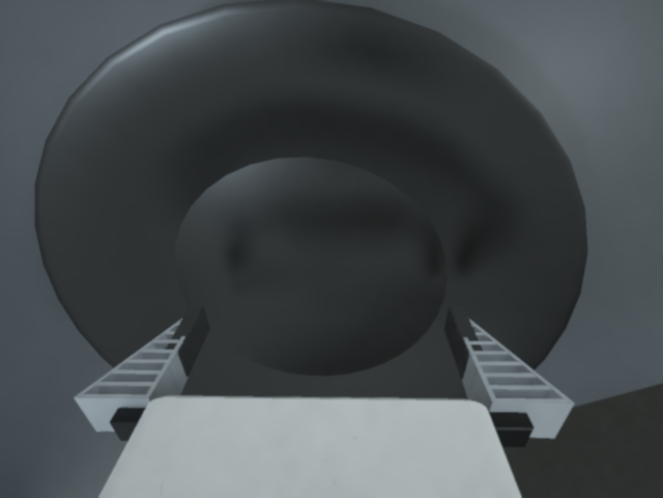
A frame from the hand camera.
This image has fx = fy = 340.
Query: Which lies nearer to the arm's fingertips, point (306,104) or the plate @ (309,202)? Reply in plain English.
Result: Go with the plate.
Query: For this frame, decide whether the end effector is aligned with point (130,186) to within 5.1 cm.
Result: No
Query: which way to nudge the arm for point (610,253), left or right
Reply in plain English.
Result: The answer is right.
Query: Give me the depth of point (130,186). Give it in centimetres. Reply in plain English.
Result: The camera is 14 cm from point (130,186).
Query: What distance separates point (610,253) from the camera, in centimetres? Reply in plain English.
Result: Maybe 16 cm.
